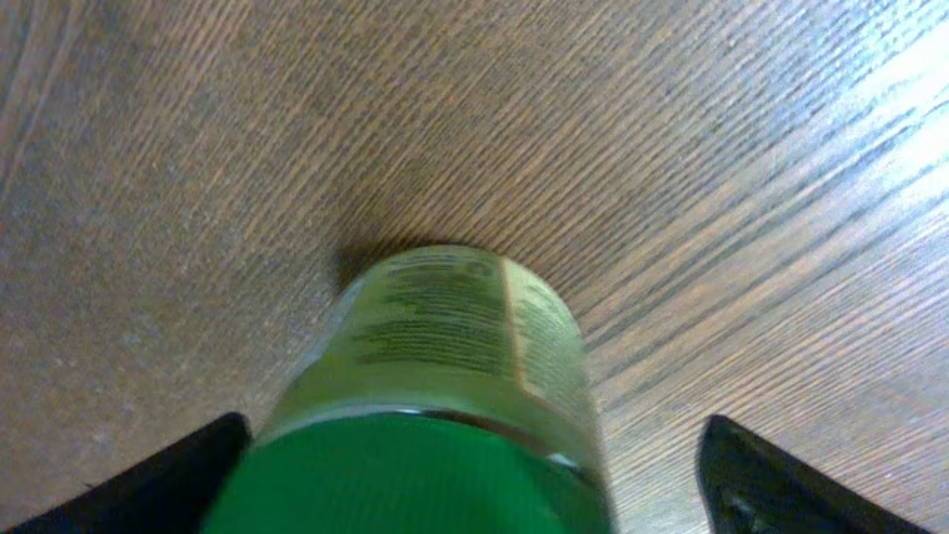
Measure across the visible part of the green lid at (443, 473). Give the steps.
Real span ≈ 4.8 cm
Edges: (235, 473), (571, 473)
Span in the image = 571 - 235 = 336 px
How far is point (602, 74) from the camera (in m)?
0.101
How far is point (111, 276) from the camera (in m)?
0.136
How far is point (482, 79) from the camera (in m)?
0.104
